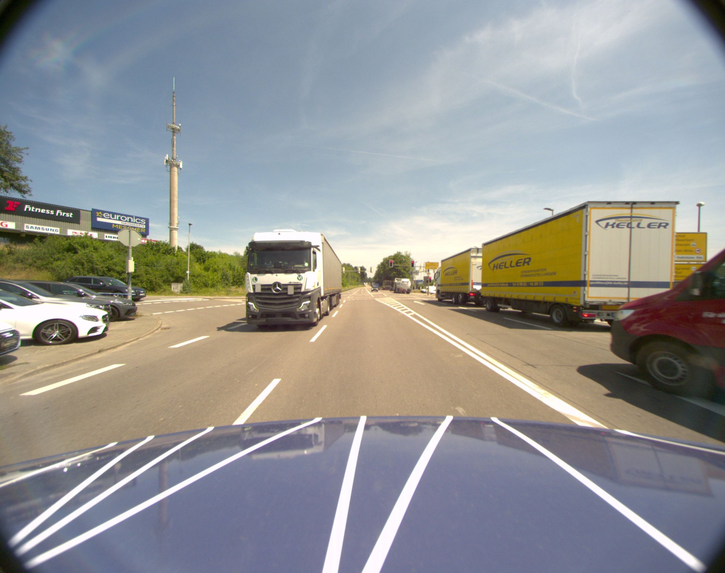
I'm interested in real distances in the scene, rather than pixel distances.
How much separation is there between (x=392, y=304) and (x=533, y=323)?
11912mm

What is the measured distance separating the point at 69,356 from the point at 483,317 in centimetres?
1477

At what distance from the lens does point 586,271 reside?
7.73 metres

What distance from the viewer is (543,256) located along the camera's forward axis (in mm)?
9748

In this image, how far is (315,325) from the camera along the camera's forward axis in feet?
32.7

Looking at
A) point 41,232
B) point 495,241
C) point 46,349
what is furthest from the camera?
point 41,232

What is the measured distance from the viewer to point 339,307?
20.6 m

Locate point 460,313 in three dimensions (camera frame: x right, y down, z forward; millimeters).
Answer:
(5520, 1381, 14496)

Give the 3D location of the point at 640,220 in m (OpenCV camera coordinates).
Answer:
(8.02, -2.00, 7.39)

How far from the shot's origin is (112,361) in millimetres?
6262

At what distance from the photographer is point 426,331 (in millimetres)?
9033

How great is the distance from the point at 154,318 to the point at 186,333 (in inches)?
222

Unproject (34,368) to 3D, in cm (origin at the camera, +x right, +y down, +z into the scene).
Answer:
(-708, 169, 548)

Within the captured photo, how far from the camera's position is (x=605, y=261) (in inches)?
292

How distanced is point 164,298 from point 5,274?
578 inches

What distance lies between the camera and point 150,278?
2838 cm

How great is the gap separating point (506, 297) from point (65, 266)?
120ft

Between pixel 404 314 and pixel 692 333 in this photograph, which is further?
pixel 404 314

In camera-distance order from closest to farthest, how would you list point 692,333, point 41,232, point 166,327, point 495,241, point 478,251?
point 692,333
point 166,327
point 495,241
point 478,251
point 41,232

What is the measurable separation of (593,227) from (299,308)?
953 centimetres

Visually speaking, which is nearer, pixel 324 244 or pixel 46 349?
pixel 46 349

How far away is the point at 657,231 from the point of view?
736 cm

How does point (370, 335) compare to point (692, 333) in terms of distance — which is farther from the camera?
point (370, 335)
